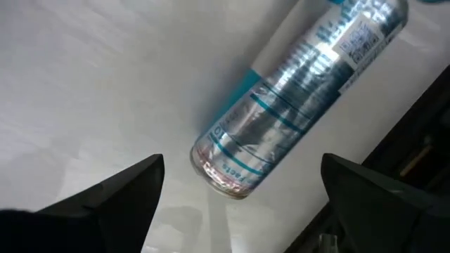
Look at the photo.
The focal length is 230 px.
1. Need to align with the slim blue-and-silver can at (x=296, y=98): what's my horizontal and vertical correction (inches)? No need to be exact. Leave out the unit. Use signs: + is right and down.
1, -1
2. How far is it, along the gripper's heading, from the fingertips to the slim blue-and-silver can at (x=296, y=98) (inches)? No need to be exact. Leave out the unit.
1
